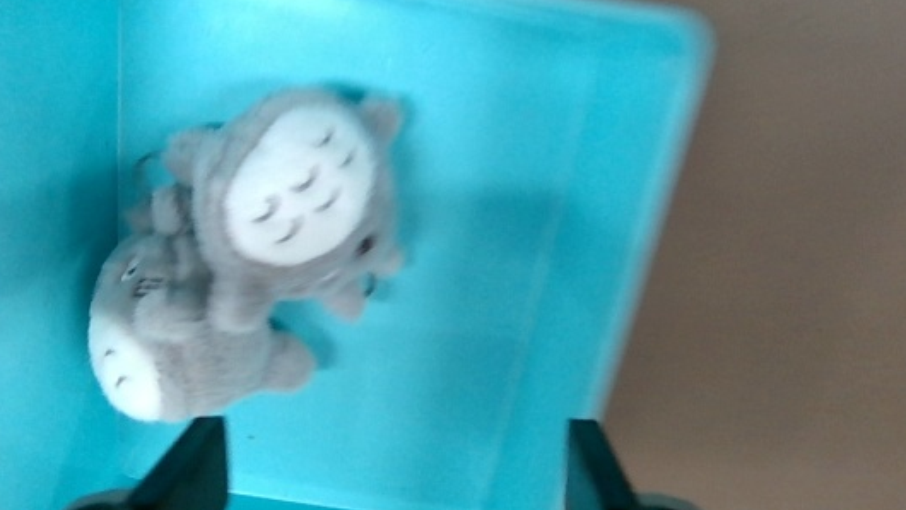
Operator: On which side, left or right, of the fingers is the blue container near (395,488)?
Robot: left
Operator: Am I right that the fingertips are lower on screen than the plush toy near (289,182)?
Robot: yes
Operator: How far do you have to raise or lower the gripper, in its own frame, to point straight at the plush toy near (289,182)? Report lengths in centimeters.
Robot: 6.6 centimeters up
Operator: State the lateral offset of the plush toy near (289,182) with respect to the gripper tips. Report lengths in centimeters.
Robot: 5.0 centimeters left
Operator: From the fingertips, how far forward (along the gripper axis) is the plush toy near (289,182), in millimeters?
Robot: 109 millimeters
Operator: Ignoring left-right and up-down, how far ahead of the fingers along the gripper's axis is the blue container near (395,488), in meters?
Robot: 0.222 meters
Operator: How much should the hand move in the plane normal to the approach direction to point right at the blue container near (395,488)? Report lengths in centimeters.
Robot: 1.5 centimeters left, then 12.2 centimeters down
